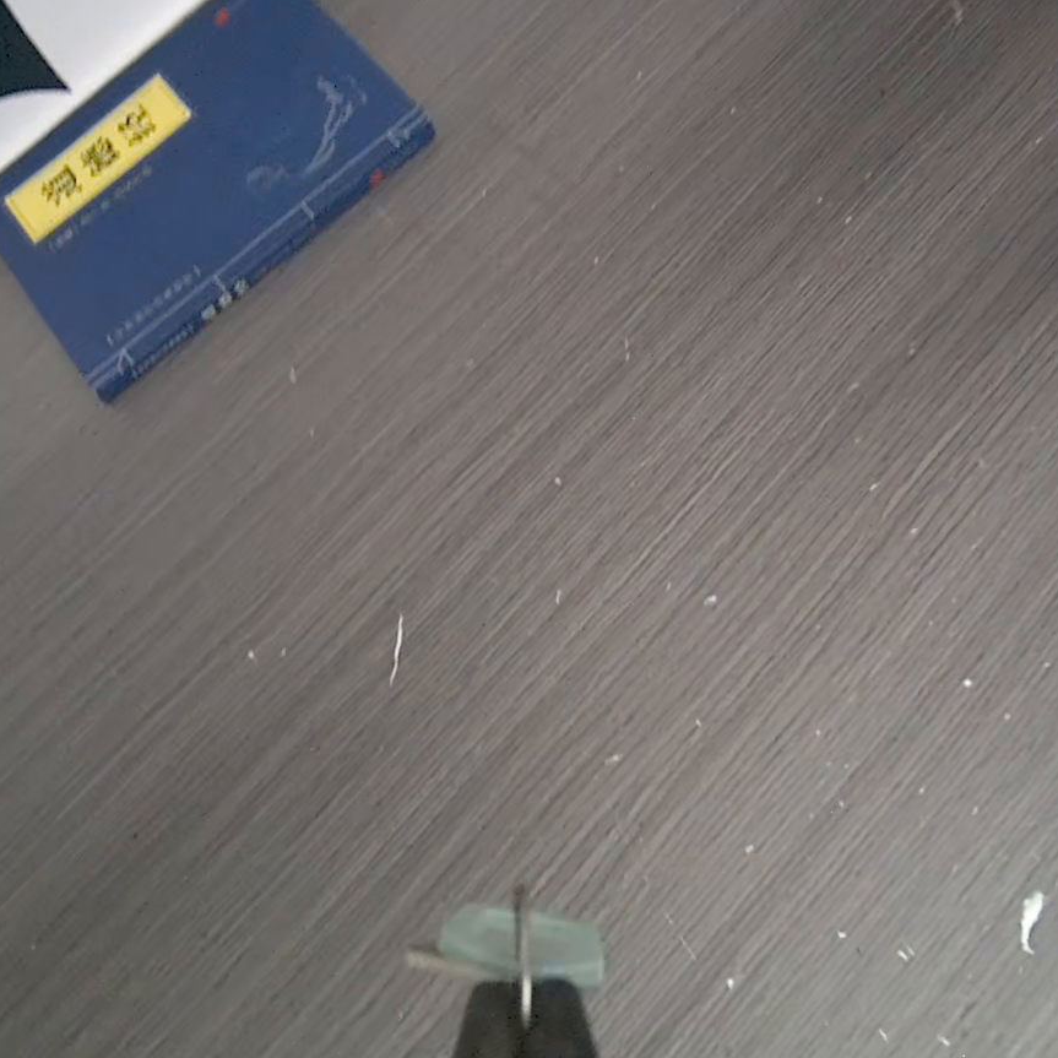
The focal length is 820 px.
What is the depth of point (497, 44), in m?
0.390
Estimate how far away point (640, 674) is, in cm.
28.1
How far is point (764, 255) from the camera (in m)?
0.327
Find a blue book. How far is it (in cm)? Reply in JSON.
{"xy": [254, 124], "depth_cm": 37.9}
